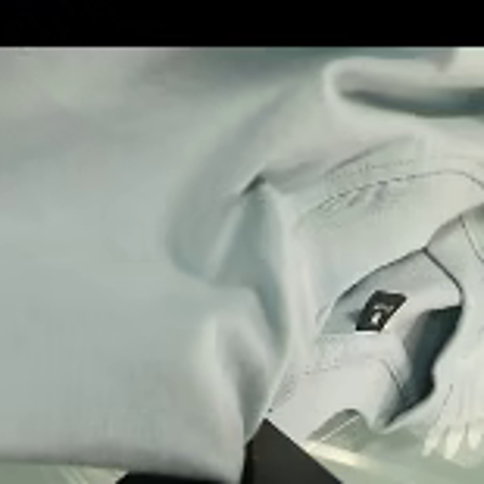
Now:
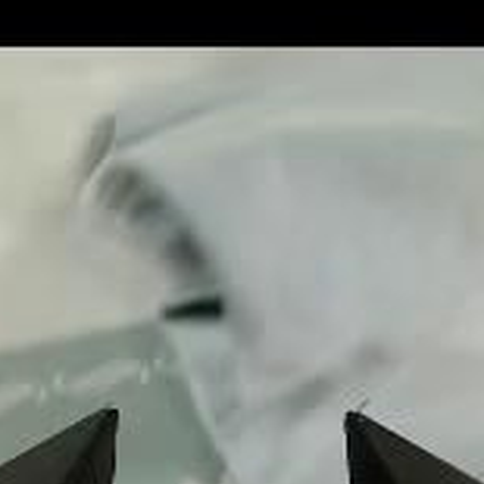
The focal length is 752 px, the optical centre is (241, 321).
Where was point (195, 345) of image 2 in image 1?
out of view
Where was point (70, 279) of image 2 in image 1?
out of view
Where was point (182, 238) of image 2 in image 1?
out of view
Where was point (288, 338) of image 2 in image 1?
out of view
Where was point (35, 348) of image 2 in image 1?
out of view
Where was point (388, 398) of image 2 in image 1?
out of view
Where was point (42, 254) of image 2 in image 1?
out of view
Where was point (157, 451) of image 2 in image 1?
out of view
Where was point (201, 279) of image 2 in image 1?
out of view
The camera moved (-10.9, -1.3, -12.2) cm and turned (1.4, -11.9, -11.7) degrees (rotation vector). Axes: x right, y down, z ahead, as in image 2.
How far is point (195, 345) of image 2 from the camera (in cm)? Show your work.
In image 1: out of view, so can't triangulate
Estimated depth ≈ 26.1 cm
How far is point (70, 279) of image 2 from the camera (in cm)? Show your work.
In image 1: out of view, so can't triangulate
Estimated depth ≈ 23.2 cm
